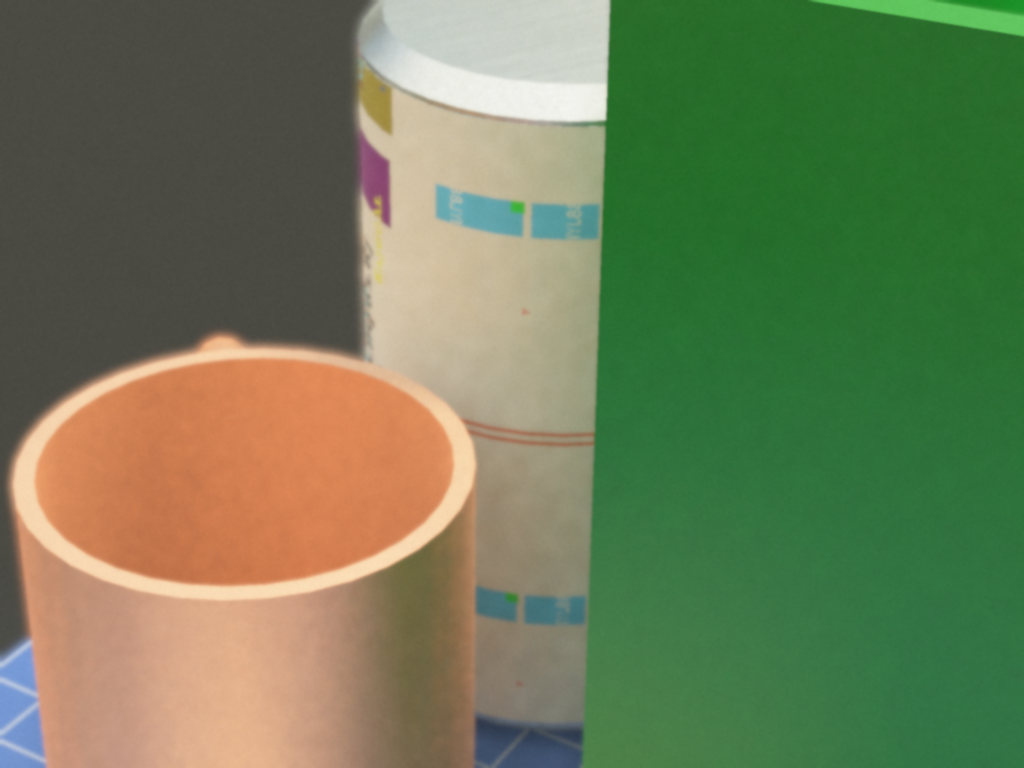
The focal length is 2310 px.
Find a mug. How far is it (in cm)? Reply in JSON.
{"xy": [249, 513], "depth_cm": 37.4}
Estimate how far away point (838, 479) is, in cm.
26.7
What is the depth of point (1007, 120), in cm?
23.7
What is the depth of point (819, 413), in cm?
26.3
